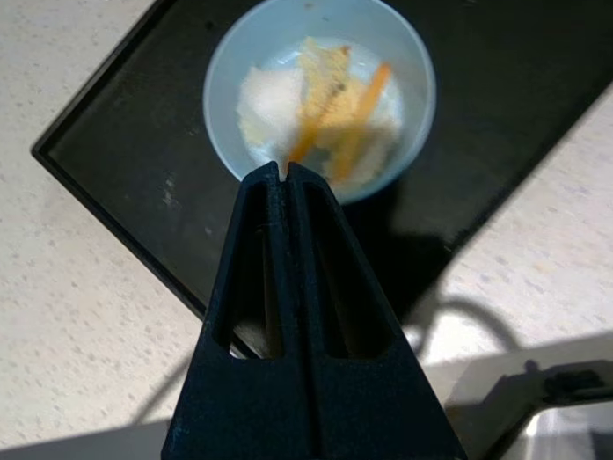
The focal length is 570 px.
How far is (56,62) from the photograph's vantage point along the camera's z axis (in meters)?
0.38

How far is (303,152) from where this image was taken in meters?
0.33

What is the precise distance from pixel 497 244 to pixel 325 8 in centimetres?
16.9

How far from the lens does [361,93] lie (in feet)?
1.10

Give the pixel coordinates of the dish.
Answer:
(233,30)

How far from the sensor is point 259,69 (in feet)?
1.10

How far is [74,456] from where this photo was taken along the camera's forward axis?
35.7cm

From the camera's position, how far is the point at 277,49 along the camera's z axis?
336 millimetres

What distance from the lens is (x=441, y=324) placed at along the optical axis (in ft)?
1.15

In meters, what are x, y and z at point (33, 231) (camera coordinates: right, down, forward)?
(-0.185, 0.001, 0.371)

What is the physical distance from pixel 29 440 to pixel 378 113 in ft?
0.99

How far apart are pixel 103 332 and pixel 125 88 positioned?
0.16 m

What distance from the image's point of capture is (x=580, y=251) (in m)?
0.35

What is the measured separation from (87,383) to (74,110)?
0.18 meters

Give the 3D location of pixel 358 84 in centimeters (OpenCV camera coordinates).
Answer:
(2.9, -8.4, 33.6)
